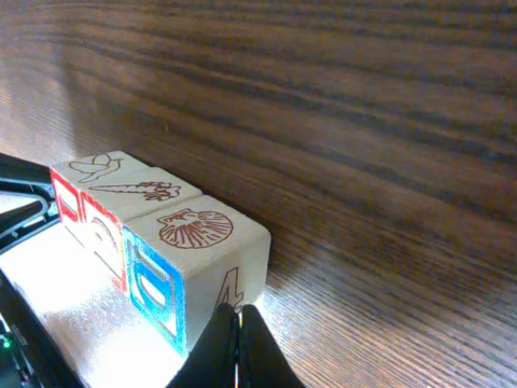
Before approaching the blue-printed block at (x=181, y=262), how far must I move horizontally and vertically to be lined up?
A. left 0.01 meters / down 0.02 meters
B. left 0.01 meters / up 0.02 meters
B
